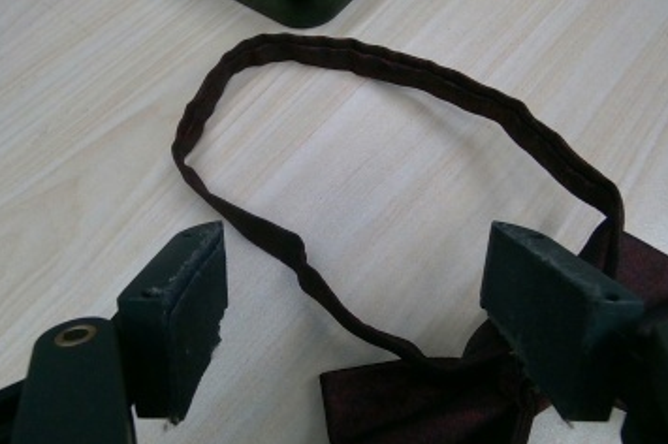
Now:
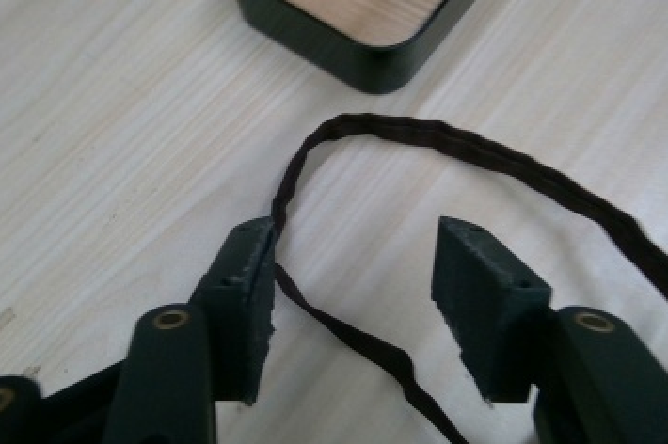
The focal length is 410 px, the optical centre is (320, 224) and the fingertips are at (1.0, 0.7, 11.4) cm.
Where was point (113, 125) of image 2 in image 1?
[58, 58]
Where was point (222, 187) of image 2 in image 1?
[150, 107]
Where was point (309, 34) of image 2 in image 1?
out of view
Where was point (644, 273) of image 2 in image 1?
[560, 181]
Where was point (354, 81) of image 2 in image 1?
[282, 18]
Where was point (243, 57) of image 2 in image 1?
[184, 3]
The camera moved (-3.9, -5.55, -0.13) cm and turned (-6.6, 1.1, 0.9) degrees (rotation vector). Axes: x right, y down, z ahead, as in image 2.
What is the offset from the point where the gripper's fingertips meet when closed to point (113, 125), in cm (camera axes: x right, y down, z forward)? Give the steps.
Match in image 1: (58, 58)
Lens distortion: small
Without the rotation = (58, 58) rotated by (6.6, -1.1, -0.9) degrees = (28, 2)
Disparity in y = 2 - 125 = -123 px
Pixels from centre = 2 - 224 = -222 px
Depth = (focal length × move down - pixels from centre × move ahead) / disparity = (410 × (-5.55) - (-222) × (-0.13)) / (-123) = (-2275.5 - 28.86) / (-123) = -2304.36 / (-123) = 18.7 cm
Right of the camera = (x - centre x) × depth / focal length = (113 - 320) × 18.7 / 410 = -9.4 cm
Down from the camera = (y - centre y) × depth / focal length = (125 - 224) × 18.7 / 410 = -4.5 cm
Offset = (right, down, depth) - fingertips = (-9.4, -4.5, 18.7) - (1.0, 0.7, 11.4) = (-10.4, -5.2, 7.3) cm
Between the fingers? no
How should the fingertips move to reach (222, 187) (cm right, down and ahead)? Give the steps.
Match in image 1: (150, 107)
Lens distortion: small
Without the rotation = (150, 107) rotated by (6.6, -1.1, -0.9) degrees = (131, 56)
Disparity in y = 56 - 187 = -131 px
Pixels from centre = 56 - 224 = -168 px
Depth = (focal length × move down - pixels from centre × move ahead) / disparity = (410 × (-5.55) - (-168) × (-0.13)) / (-131) = (-2275.5 - 21.84) / (-131) = -2297.34 / (-131) = 17.5 cm
Right of the camera = (x - centre x) × depth / focal length = (222 - 320) × 17.5 / 410 = -4.2 cm
Down from the camera = (y - centre y) × depth / focal length = (187 - 224) × 17.5 / 410 = -1.6 cm
Offset = (right, down, depth) - fingertips = (-4.2, -1.6, 17.5) - (1.0, 0.7, 11.4) = (-5.2, -2.3, 6.1) cm
Between the fingers? no
